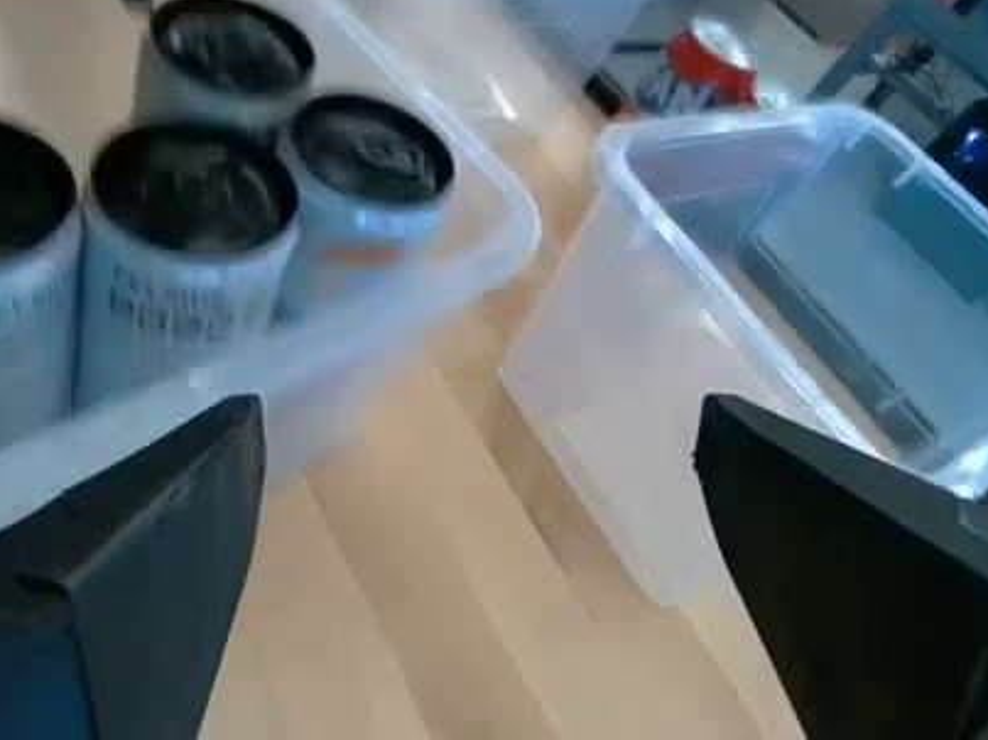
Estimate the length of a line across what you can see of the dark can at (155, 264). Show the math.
Actual size ≈ 4.9 cm
Opposite edges: (84, 262), (283, 270)
Apparent size = √((283 − 84)² + (270 − 262)²) = 199 px
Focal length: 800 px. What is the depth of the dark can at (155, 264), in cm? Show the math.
Distance = focal length × actual size ÷ apparent size = 800 × 4.9 ÷ 199 = 19.7 cm
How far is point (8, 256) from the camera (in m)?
0.172
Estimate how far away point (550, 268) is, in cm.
50.7
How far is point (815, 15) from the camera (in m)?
3.581
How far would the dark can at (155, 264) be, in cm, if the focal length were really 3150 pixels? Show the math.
Distance = focal length × actual size ÷ apparent size = 3150 × 4.9 ÷ 199 = 77.6 cm
